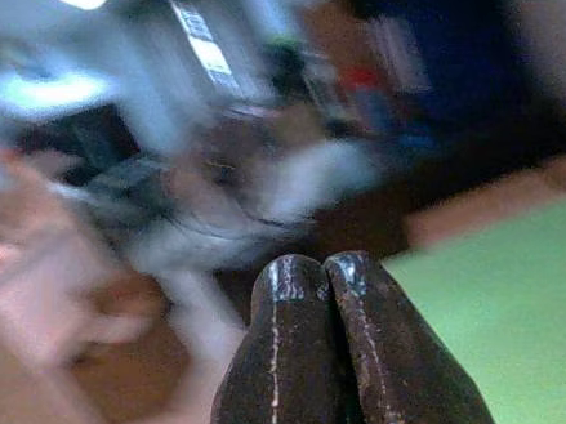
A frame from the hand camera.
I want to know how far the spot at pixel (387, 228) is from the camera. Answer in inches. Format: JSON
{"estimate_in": 37.9}
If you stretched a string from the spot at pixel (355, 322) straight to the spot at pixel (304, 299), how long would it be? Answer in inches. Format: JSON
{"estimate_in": 0.3}
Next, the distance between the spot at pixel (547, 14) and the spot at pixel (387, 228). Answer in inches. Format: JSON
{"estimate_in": 16.9}
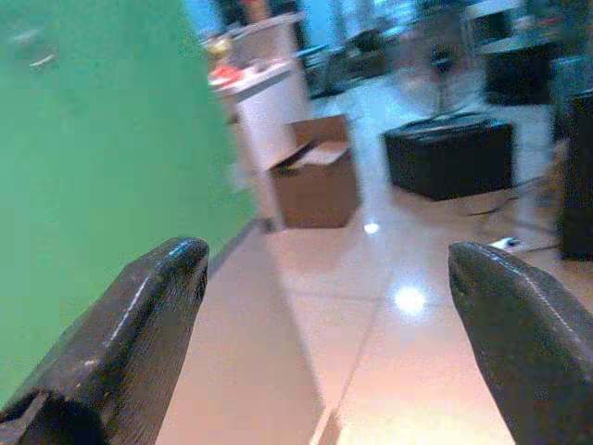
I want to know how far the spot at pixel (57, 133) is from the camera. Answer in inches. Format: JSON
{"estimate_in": 12.6}
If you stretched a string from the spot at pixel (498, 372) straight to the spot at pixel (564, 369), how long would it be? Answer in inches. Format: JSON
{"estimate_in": 0.8}
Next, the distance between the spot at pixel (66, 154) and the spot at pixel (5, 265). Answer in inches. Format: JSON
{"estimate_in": 4.1}
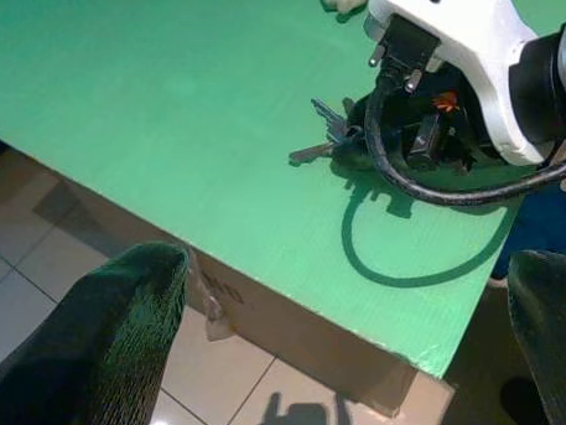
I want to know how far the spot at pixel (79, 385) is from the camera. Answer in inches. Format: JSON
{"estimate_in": 2.3}
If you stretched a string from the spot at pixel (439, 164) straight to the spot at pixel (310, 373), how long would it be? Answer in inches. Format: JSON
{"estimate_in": 22.0}
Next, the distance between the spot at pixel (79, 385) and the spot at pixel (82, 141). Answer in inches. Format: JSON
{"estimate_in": 12.0}
